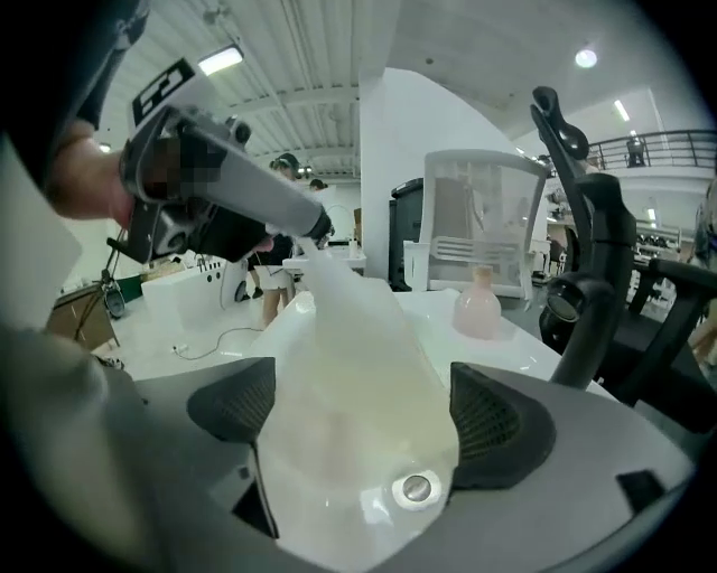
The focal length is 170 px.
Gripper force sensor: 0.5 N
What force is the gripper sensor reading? The gripper force sensor reads 0.5 N.
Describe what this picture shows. A fisheye view shows gripper jaws over a white table in a bright indoor workspace, with a pink container, office chairs, another handheld device and people in the background.
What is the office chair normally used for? It is used for sitting on, usually at a desk.
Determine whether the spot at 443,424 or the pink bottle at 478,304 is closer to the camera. The spot at 443,424
